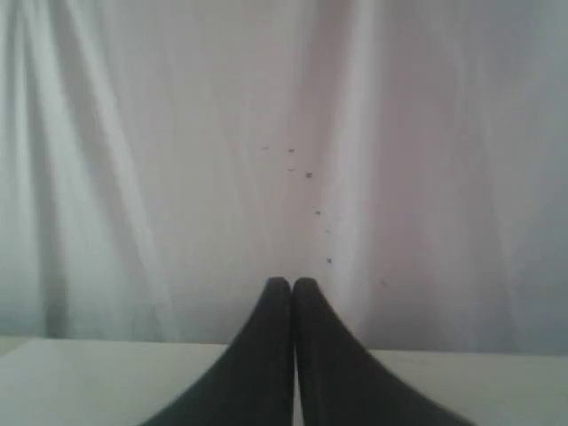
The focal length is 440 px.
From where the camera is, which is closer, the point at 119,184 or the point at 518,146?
the point at 518,146

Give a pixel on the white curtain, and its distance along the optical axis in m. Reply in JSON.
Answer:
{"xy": [133, 177], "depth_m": 0.750}

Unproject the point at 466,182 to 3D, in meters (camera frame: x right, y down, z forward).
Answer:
(0.288, -0.019, 0.690)

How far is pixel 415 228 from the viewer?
71.8 cm

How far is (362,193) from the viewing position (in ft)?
2.313

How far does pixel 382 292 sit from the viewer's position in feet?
2.472

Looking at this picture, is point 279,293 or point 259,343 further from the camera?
point 279,293

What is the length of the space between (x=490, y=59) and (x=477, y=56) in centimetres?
1.9

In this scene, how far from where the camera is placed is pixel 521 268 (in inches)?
28.28

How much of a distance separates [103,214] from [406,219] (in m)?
0.520

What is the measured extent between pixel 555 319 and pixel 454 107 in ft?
1.306

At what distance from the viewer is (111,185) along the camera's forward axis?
2.492ft

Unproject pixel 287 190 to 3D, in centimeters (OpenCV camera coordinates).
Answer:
(0.7, -0.7, 71.8)

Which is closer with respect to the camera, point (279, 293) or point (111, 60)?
point (279, 293)

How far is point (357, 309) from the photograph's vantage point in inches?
30.06

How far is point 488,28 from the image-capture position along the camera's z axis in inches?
24.89

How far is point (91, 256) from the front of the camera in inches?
31.43

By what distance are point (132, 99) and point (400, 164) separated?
0.445 metres
